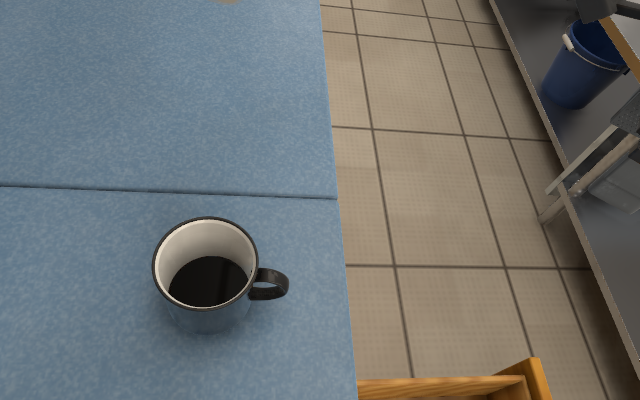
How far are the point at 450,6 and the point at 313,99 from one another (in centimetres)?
195.6

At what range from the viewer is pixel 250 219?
62.3 centimetres

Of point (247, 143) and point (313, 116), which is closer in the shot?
point (247, 143)

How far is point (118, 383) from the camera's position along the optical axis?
0.485 meters

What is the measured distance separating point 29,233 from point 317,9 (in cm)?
67.0

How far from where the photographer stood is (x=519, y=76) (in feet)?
7.017

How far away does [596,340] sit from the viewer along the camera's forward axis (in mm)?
1432

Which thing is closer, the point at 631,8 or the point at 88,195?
the point at 631,8

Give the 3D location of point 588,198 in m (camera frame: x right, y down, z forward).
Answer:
(0.909, -0.005, 1.508)

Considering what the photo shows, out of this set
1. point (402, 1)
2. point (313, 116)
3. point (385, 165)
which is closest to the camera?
point (313, 116)

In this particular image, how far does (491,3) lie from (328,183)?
2.038 m

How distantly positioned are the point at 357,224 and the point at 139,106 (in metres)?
0.952

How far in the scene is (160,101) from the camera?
71.6cm

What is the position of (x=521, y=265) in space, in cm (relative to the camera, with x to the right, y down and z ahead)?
(69.8, 22.7, 154.4)

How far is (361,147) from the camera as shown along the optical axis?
172.6 centimetres

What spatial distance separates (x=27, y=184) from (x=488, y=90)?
191.6cm

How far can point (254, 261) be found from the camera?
1.592 ft

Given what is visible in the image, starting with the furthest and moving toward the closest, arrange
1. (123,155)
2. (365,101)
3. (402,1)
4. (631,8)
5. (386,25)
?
(402,1) > (386,25) > (365,101) > (123,155) > (631,8)

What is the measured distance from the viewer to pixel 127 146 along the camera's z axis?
0.658 meters

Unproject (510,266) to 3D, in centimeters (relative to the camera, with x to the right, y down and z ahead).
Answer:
(65.6, 22.9, 153.5)

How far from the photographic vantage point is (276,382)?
51.1 cm

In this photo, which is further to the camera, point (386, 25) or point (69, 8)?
point (386, 25)

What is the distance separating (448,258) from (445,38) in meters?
1.236
